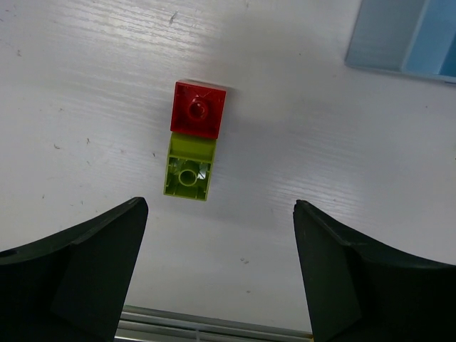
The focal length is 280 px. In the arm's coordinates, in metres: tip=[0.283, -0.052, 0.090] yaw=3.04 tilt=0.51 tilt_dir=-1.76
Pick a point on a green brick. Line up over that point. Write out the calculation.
Green brick: at (190, 153)
Where the gripper would land: (216, 156)
Gap right in the picture ≈ -0.017 m
Gap up in the picture ≈ 0.012 m
Picture right, in the arm's axes = (cos(yaw), sin(yaw)) = (cos(3.04), sin(3.04)) = (-0.995, 0.101)
Picture up, in the arm's axes = (-sin(yaw), cos(yaw)) = (-0.101, -0.995)
Move = gap right * picture right + gap up * picture up = -0.017 * (-0.995, 0.101) + 0.012 * (-0.101, -0.995) = (0.016, -0.014) m
Target = tip + move = (0.283, -0.052) + (0.016, -0.014) = (0.299, -0.066) m
Distance to move = sqrt(0.016^2 + (-0.014)^2) = 0.021 m
Lined up before the move (within 0.02 m)? 0.021 >= 0.02, so no
